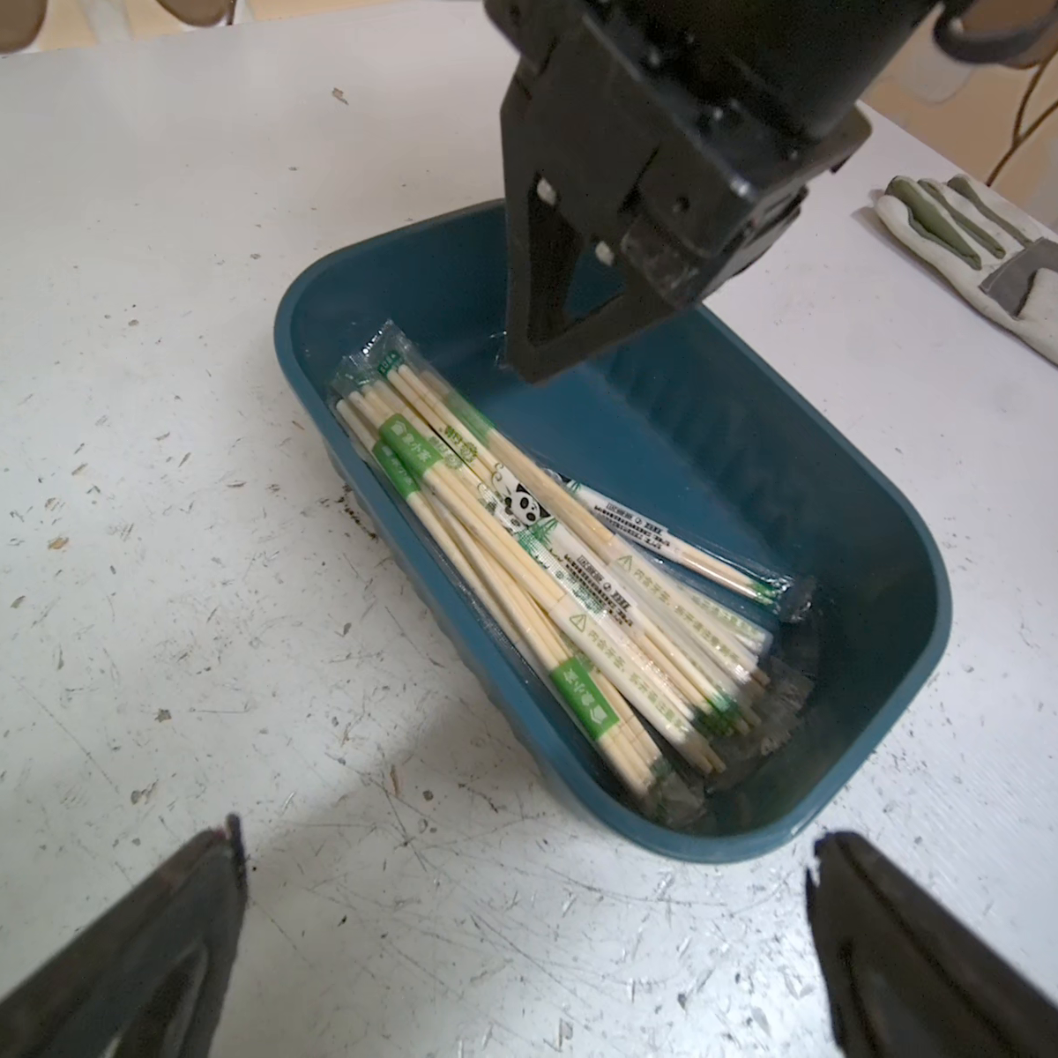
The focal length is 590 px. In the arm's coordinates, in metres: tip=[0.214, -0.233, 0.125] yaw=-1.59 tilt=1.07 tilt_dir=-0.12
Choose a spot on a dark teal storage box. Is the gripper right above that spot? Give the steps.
Dark teal storage box: at (676, 424)
Spot straight below the gripper: (471, 904)
Error right in the image: about 0.091 m
Error up in the image: about 0.194 m
Image right, in the arm's axes = (cos(yaw), sin(yaw)) = (cos(-1.59), sin(-1.59)) = (-0.019, -1.000)
Image up, in the arm's axes = (-sin(yaw), cos(yaw)) = (1.000, -0.019)
Move = error right * image right + error up * image up = 0.091 * (-0.019, -1.000) + 0.194 * (1.000, -0.019) = (0.192, -0.095) m
New position = tip + move = (0.214, -0.233) + (0.192, -0.095) = (0.406, -0.328) m
Distance to move = sqrt(0.192^2 + (-0.095)^2) = 0.214 m
Lined up (within 0.02 m)? 0.214 >= 0.02, so no
